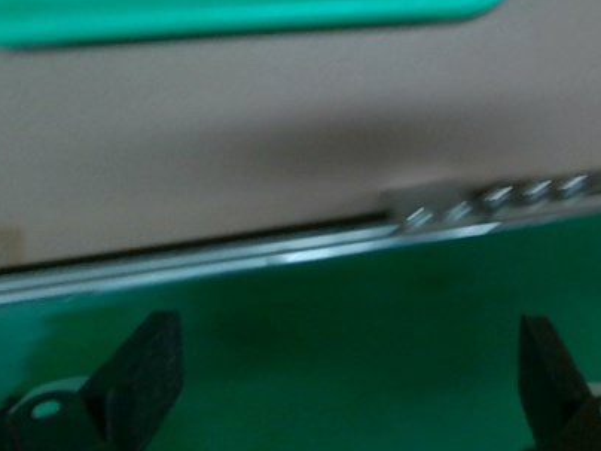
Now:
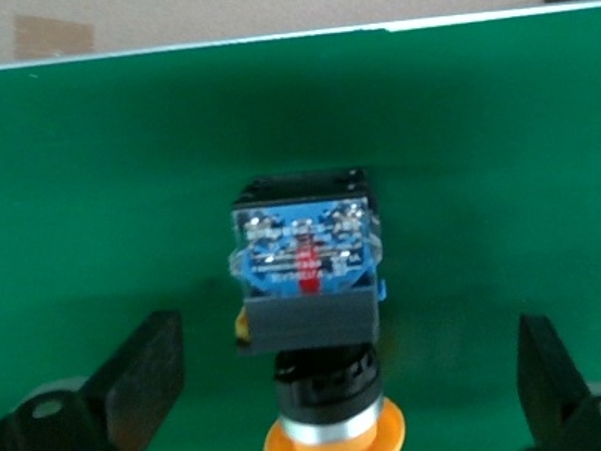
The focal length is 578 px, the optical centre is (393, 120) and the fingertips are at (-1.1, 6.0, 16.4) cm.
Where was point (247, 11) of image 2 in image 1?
[152, 214]
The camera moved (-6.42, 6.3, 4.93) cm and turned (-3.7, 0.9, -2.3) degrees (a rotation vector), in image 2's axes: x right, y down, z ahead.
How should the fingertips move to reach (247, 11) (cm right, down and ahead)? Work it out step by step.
Match in image 1: (152, 214)
Lens distortion: small
With the camera's turn undone = (152, 214) rotated by (3.7, -0.9, 2.3) degrees = (140, 167)
Disparity in y = 167 − 11 = 156 px
Pixels from centre = 167 − 120 = 47 px
Depth = (focal length × move down − pixels from centre × move ahead) ÷ disparity = (578 × 6.3 − 47 × 4.93) ÷ 156 = (3641.4 − 231.71) ÷ 156 = 3409.69 ÷ 156 = 21.9 cm
Right of the camera = (x − centre x) × depth ÷ focal length = (247 − 393) × 21.9 ÷ 578 = -5.5 cm
Down from the camera = (y − centre y) × depth ÷ focal length = (11 − 120) × 21.9 ÷ 578 = -4.1 cm
Offset = (right, down, depth) − fingertips = (-5.5, -4.1, 21.9) − (-1.1, 6.0, 16.4) = (-4.4, -10.1, 5.5) cm
Between the fingers? no
